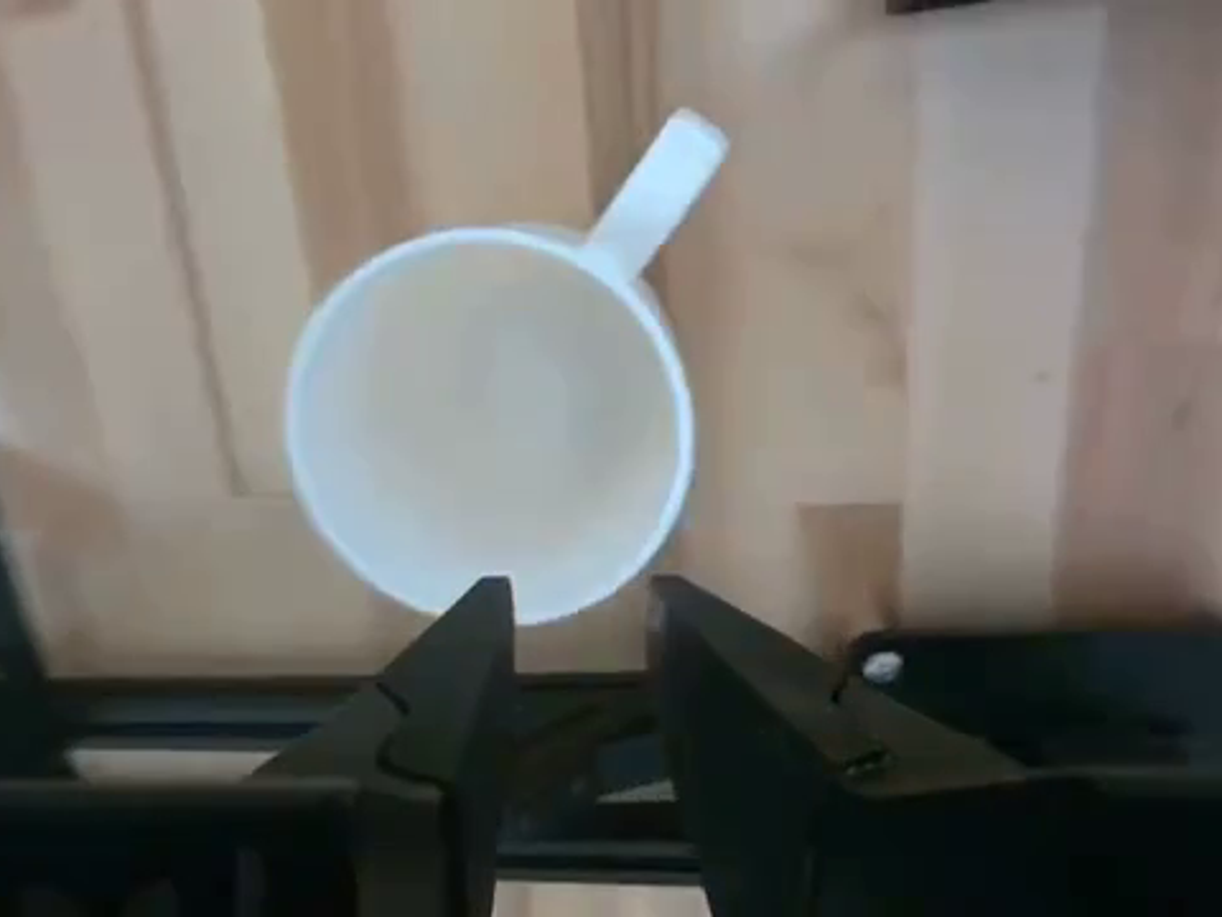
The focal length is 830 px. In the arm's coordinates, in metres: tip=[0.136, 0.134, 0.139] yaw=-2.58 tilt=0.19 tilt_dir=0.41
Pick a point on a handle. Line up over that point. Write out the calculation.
Handle: at (675, 169)
Spot straight below the gripper: (629, 375)
Offset right in the image ≈ 0.010 m
Offset up in the image ≈ 0.055 m
Image right, in the arm's axes = (cos(yaw), sin(yaw)) = (cos(-2.58), sin(-2.58)) = (-0.846, -0.533)
Image up, in the arm's axes = (-sin(yaw), cos(yaw)) = (0.533, -0.846)
Move = offset right × image right + offset up × image up = 0.010 × (-0.846, -0.533) + 0.055 × (0.533, -0.846) = (0.021, -0.052) m
Goal = tip + move = (0.136, 0.134) + (0.021, -0.052) = (0.157, 0.082) m
Distance to move = √(0.021² + (-0.052)²) = 0.056 m
Lined up to begin with (within 0.02 m)? 0.056 ≥ 0.02, so no
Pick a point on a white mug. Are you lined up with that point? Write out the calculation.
White mug: at (556, 434)
Spot straight below the gripper: (629, 375)
Offset right in the image ≈ -0.020 m
Offset up in the image ≈ -0.019 m
Image right, in the arm's axes = (cos(yaw), sin(yaw)) = (cos(-2.58), sin(-2.58)) = (-0.846, -0.533)
Image up, in the arm's axes = (-sin(yaw), cos(yaw)) = (0.533, -0.846)
Move = offset right × image right + offset up × image up = -0.020 × (-0.846, -0.533) + (-0.019) × (0.533, -0.846) = (0.007, 0.027) m
Goal = tip + move = (0.136, 0.134) + (0.007, 0.027) = (0.143, 0.161) m
Distance to move = √(0.007² + 0.027²) = 0.028 m
Lined up (within 0.02 m)? 0.028 ≥ 0.02, so no
